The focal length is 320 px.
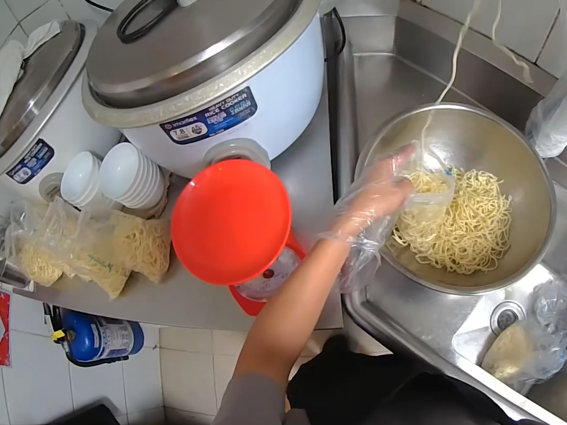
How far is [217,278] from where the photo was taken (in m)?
0.388

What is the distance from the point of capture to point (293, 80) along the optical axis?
492mm

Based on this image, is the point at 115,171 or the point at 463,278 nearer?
the point at 463,278

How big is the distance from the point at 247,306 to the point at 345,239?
0.203m

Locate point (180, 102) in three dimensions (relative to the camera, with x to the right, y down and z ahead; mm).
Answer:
(-131, -128, 364)

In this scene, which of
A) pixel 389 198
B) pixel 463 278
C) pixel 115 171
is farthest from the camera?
pixel 115 171

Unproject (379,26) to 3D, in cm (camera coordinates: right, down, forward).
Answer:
(22.4, -46.6, 68.1)

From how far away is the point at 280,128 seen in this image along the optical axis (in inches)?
20.83

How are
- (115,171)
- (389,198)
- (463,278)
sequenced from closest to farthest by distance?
(389,198)
(463,278)
(115,171)

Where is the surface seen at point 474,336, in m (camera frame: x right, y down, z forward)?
(0.518, 0.373, 0.748)

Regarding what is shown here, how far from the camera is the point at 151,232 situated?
1.812 feet

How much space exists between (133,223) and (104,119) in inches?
8.56

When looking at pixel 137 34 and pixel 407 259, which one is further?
pixel 407 259

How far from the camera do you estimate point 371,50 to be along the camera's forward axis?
73.7cm

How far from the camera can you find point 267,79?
1.504ft

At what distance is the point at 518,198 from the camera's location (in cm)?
50.3

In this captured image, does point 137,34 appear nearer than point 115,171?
Yes

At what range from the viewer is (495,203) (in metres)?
0.515

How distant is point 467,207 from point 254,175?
0.391 m

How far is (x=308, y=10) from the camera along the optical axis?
378 millimetres

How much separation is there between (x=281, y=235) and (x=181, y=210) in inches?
5.34

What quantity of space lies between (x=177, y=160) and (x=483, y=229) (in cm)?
59.1

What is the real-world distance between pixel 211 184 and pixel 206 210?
1.30 inches
